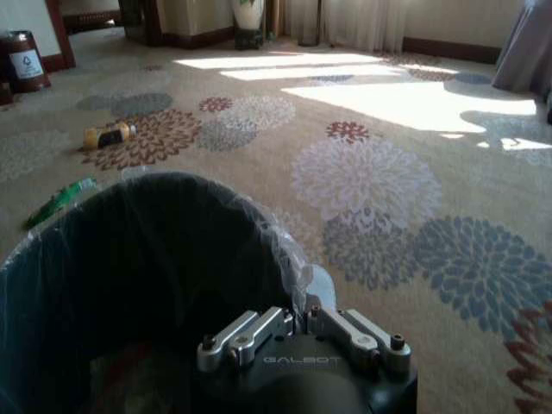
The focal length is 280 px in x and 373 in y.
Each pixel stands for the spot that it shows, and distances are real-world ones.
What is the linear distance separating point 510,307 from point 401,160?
1.986 feet

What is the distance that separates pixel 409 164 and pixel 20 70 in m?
2.404

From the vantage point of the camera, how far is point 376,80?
6.437 ft

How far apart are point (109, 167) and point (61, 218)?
1.138m

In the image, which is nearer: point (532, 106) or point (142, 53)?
point (532, 106)

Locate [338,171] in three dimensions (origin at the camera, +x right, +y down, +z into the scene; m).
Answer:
(0.234, -0.126, 1.135)

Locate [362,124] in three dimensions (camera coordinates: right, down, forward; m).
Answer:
(0.423, -0.341, 1.447)

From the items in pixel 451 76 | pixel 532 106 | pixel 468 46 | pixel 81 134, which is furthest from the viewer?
pixel 468 46

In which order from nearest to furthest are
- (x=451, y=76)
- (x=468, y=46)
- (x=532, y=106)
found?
1. (x=532, y=106)
2. (x=451, y=76)
3. (x=468, y=46)

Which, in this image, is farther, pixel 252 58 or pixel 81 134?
pixel 252 58

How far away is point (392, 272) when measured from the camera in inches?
30.17

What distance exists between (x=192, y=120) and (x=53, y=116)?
838 mm

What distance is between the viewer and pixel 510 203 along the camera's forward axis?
0.962 meters

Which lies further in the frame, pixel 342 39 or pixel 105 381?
pixel 342 39

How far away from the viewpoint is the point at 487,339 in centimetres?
62.6

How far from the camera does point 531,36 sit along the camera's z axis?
1.646 metres

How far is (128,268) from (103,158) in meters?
1.232

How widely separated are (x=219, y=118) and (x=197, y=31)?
1.689 meters

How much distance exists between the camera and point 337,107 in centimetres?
162.2

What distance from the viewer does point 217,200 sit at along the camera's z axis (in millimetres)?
221

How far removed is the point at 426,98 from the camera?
1.684 m

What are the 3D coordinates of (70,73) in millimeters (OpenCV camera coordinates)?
(-1684, -836, 2228)

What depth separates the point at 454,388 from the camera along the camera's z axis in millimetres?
557
